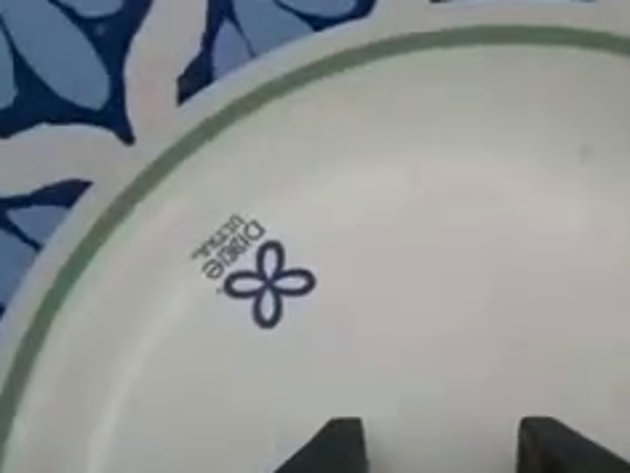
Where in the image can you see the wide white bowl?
[569,223]

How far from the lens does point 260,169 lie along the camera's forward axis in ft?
0.422

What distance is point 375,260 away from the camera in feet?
0.406

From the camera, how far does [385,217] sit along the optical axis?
0.411ft

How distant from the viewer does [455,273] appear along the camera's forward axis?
0.400ft

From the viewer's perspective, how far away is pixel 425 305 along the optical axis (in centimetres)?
12.1

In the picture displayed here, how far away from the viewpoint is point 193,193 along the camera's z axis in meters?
0.129

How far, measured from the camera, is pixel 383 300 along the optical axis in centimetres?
12.2

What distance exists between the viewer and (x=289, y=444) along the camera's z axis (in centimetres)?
11.8
